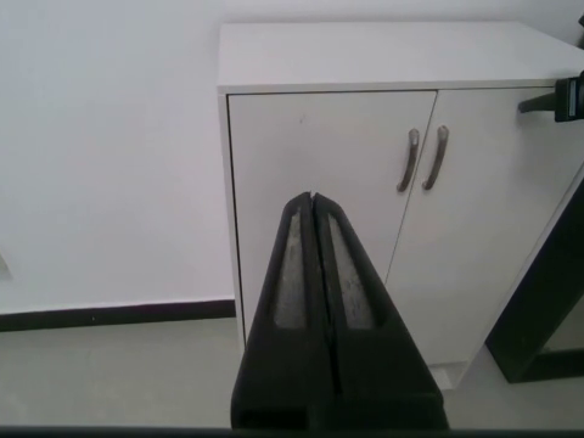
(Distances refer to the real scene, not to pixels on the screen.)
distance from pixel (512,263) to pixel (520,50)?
36.6 centimeters
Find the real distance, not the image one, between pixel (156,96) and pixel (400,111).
47.5 centimeters
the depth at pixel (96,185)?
85.5 centimeters
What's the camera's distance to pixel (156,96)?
75.5 centimeters
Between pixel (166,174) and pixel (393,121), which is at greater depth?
pixel (166,174)
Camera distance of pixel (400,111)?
50.9 centimeters
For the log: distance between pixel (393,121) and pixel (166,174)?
52.8 centimeters
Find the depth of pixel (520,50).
60.9 centimeters
